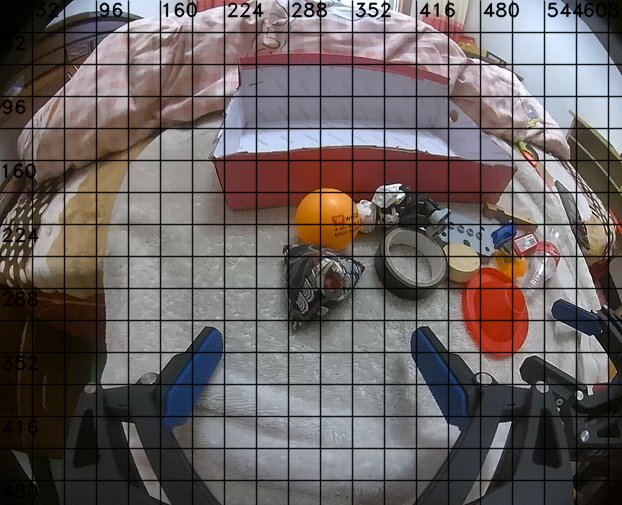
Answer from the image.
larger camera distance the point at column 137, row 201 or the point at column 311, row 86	the point at column 311, row 86
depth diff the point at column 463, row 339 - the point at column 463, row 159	-0.9 in
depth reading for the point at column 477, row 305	5.4 in
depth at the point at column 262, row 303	5.4 in
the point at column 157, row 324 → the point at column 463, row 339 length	7.7 in
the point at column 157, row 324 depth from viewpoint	4.7 in
